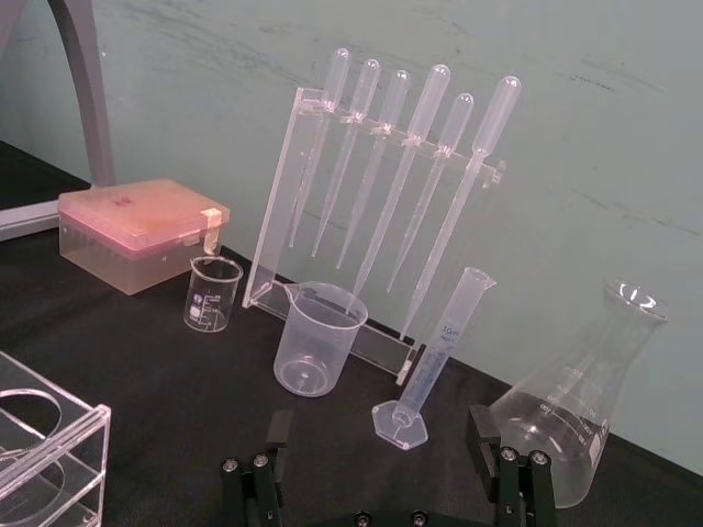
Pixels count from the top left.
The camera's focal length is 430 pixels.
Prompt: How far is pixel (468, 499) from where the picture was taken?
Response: 10.8 inches from the camera.

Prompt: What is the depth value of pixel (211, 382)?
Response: The camera is 11.4 inches from pixel (211, 382).

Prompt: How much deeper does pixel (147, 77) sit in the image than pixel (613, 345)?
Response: Pixel (147, 77) is 17.9 inches farther back.

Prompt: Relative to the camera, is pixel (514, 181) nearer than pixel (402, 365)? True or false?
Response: false

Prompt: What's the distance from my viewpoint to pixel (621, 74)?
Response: The camera is 19.5 inches from pixel (621, 74).

